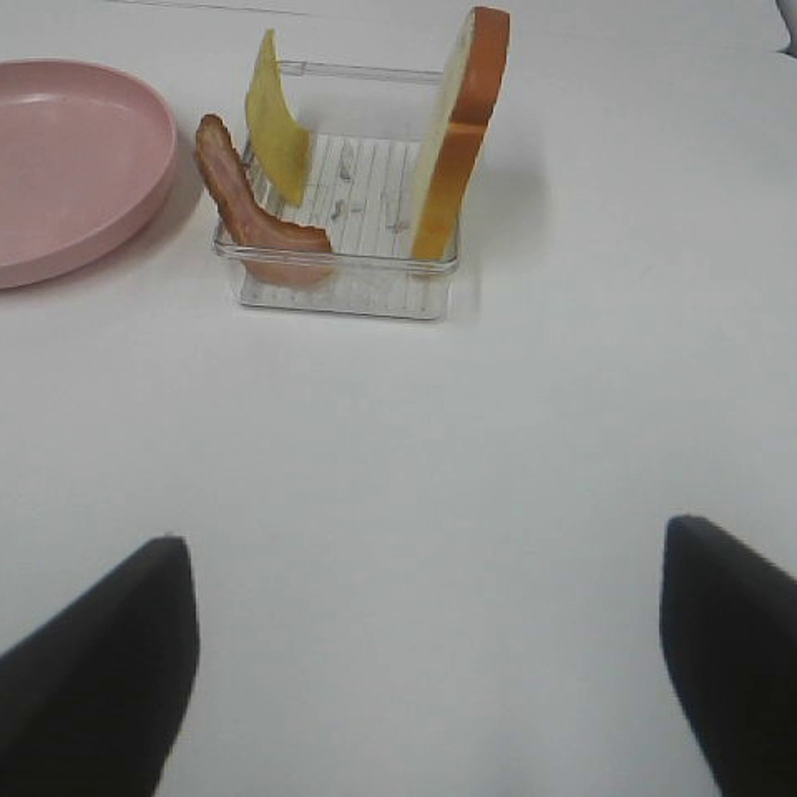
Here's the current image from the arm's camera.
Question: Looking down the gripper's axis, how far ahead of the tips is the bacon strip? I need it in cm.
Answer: 35.9

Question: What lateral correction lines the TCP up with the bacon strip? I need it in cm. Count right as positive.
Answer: -8.3

